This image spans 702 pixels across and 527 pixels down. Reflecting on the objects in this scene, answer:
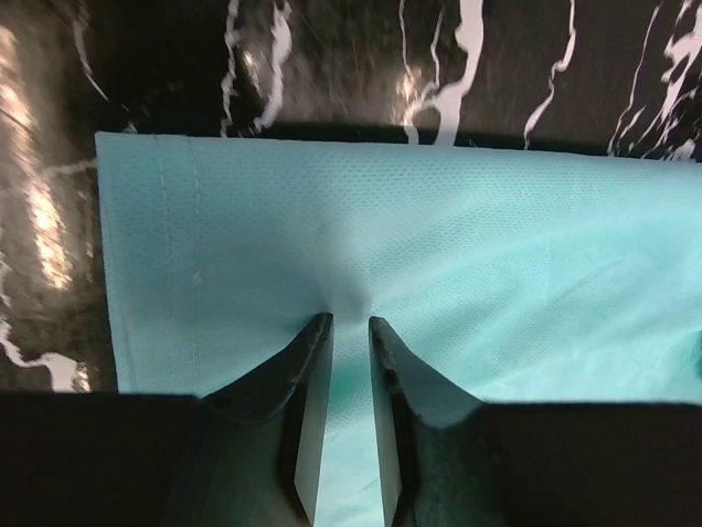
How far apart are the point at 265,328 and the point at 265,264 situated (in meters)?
0.024

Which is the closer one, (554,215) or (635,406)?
(635,406)

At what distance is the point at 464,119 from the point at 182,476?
12.3cm

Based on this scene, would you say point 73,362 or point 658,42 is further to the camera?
point 658,42

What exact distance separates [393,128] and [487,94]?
0.032 meters

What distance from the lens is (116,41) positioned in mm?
86

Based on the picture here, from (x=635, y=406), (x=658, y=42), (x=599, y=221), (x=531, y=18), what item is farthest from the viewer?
(x=599, y=221)

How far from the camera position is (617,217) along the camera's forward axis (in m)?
0.182

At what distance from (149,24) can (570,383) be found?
9.88 inches

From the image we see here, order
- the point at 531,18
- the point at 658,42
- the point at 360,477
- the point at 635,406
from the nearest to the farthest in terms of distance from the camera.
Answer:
1. the point at 635,406
2. the point at 531,18
3. the point at 658,42
4. the point at 360,477

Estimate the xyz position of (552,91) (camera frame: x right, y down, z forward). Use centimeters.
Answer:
(6.4, -5.5, 13.7)

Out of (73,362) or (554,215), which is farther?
(554,215)

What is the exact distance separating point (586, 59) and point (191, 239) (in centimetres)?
13.2

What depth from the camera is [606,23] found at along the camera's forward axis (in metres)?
0.131

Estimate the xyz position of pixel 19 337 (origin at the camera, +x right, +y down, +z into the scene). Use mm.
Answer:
(-86, 19, 111)

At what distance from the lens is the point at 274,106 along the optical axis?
105 millimetres

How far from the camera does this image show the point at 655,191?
7.12 inches

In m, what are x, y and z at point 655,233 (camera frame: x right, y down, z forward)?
(0.143, -0.014, 0.199)

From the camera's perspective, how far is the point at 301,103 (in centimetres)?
10.7

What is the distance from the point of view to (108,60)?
3.42 inches

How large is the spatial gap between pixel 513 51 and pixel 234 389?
0.384ft

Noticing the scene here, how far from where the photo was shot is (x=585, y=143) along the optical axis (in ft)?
0.512

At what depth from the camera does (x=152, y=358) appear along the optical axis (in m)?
0.130
